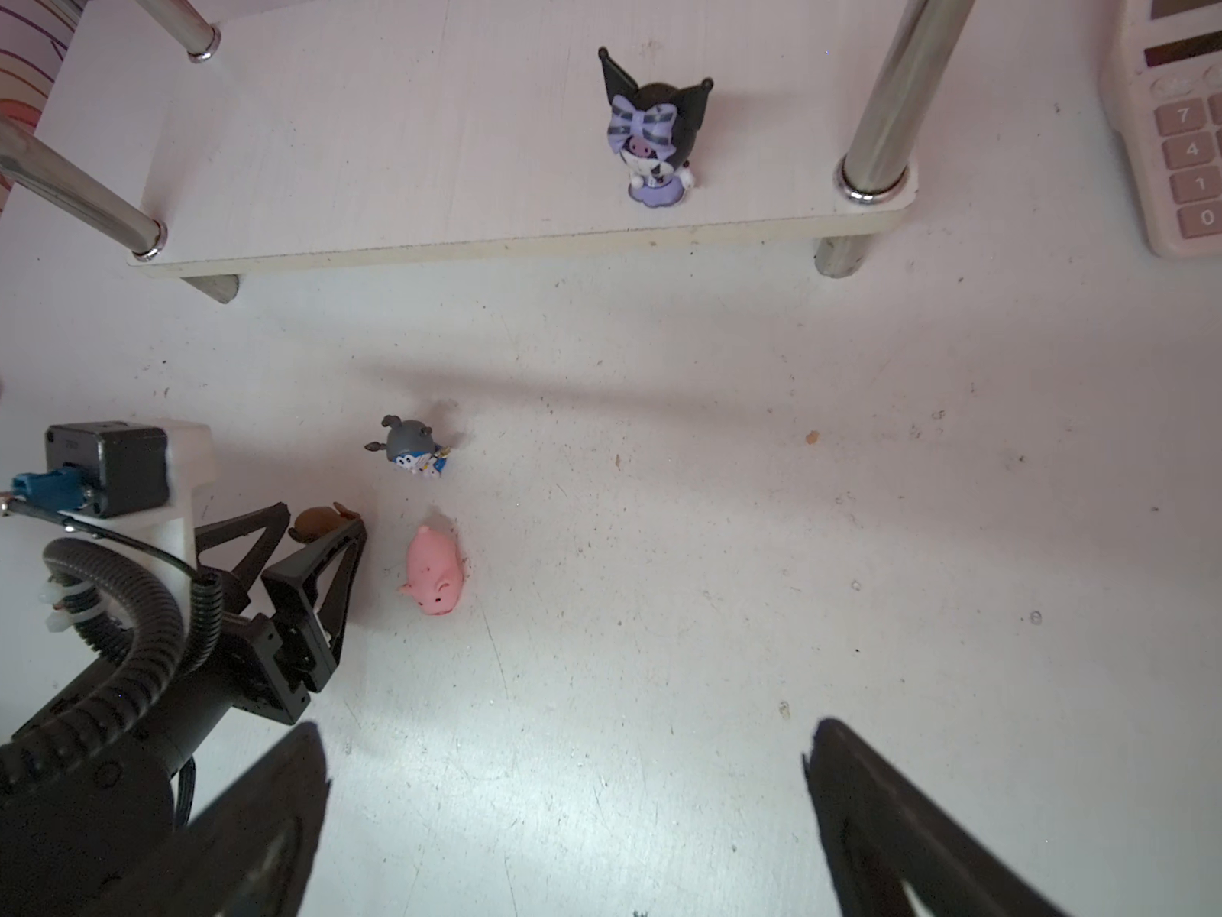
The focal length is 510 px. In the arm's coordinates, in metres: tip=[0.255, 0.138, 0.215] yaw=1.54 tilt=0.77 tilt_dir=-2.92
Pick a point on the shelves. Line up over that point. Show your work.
Shelves: at (411, 119)
Going straight down, the gripper lands at: (650, 660)
Error right in the image ≈ -0.138 m
Error up in the image ≈ 0.311 m
Image right, in the arm's axes = (cos(yaw), sin(yaw)) = (cos(1.54), sin(1.54)) = (0.031, 1.000)
Image up, in the arm's axes = (-sin(yaw), cos(yaw)) = (-1.000, 0.031)
Move = error right × image right + error up × image up = -0.138 × (0.031, 1.000) + 0.311 × (-1.000, 0.031) = (-0.315, -0.128) m
New position = tip + move = (0.255, 0.138) + (-0.315, -0.128) = (-0.060, 0.010) m
Length of the move = √((-0.315)² + (-0.128)²) = 0.340 m
Lined up before the move (within 0.02 m)? 0.340 ≥ 0.02, so no
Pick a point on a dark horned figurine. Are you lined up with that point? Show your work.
Dark horned figurine: at (654, 132)
Going straight down, the gripper lands at: (650, 660)
Error right in the image ≈ 0.018 m
Error up in the image ≈ 0.213 m
Image right, in the arm's axes = (cos(yaw), sin(yaw)) = (cos(1.54), sin(1.54)) = (0.031, 1.000)
Image up, in the arm's axes = (-sin(yaw), cos(yaw)) = (-1.000, 0.031)
Move = error right × image right + error up × image up = 0.018 × (0.031, 1.000) + 0.213 × (-1.000, 0.031) = (-0.212, 0.025) m
New position = tip + move = (0.255, 0.138) + (-0.212, 0.025) = (0.043, 0.163) m
Length of the move = √((-0.212)² + 0.025²) = 0.213 m
Lined up (within 0.02 m)? 0.213 ≥ 0.02, so no
